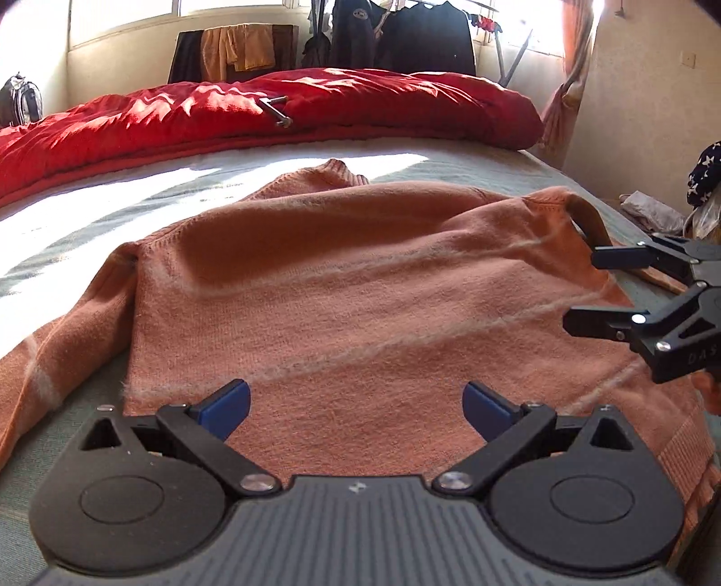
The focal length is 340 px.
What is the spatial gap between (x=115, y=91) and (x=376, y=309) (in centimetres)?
242.7

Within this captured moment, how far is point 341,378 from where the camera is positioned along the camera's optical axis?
19.8cm

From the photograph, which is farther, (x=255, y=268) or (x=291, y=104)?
(x=291, y=104)

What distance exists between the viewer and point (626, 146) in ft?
3.876

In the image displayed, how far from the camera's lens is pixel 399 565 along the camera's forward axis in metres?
0.041

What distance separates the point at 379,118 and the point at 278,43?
3.841 feet

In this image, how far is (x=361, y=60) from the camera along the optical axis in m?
1.162

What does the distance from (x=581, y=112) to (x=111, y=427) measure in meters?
2.212

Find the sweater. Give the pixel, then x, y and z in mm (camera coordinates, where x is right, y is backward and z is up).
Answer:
(360, 293), at (3, -257, 8)

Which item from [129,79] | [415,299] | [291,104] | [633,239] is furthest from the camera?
[129,79]

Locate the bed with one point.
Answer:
(67, 225)

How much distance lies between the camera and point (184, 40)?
1095 millimetres

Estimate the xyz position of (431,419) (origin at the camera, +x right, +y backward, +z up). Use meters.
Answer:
(0.042, -0.182, -0.066)

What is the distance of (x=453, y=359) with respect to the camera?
217mm

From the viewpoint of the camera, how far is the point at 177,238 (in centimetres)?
24.3

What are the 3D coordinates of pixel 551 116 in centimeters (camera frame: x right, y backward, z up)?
(120.8, -159.3, 116.7)

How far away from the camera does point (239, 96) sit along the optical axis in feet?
1.994

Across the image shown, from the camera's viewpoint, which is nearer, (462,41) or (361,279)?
(361,279)

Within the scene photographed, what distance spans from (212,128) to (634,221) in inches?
53.95
